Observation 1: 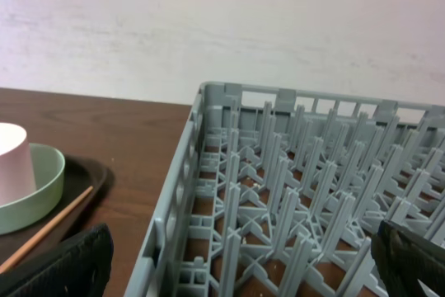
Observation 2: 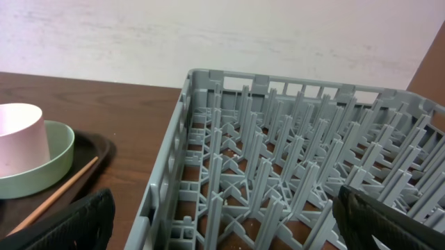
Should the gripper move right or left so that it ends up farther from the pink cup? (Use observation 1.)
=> right
